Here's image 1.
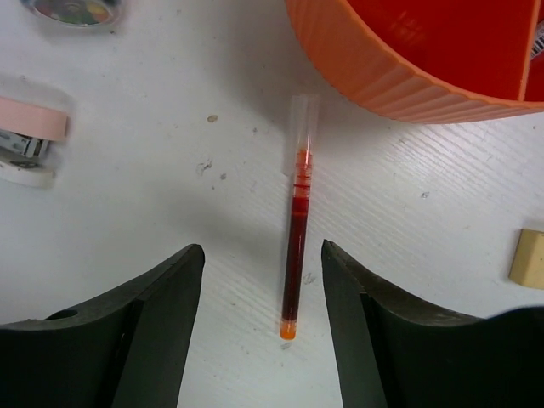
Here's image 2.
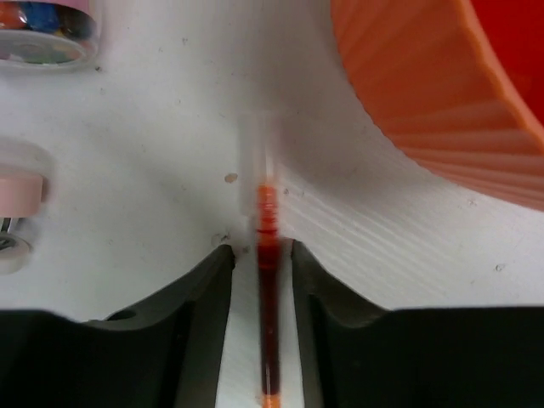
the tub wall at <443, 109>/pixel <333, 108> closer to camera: tub wall at <443, 109>
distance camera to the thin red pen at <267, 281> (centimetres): 14.8
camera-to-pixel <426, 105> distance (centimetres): 7.0
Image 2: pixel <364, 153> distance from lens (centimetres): 13.8
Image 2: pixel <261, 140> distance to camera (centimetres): 13.7
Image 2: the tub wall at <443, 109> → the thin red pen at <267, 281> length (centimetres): 10.3
